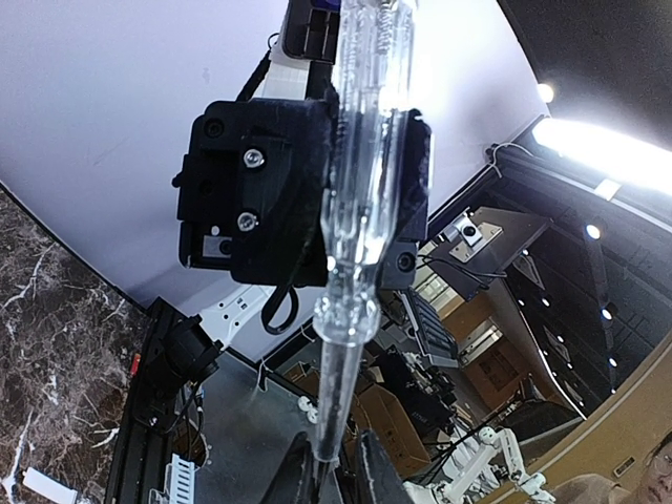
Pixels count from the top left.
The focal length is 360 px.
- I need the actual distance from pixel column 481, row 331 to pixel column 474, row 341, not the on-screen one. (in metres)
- My estimate is 0.213m.
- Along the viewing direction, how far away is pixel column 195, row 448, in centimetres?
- About 47.8cm.
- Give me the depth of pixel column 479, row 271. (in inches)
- I'd estimate 25.2in.
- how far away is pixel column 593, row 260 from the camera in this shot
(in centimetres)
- Estimated at 310.1cm.
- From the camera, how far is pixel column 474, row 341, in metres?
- Depth: 5.298m.
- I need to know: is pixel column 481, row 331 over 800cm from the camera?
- Nope.
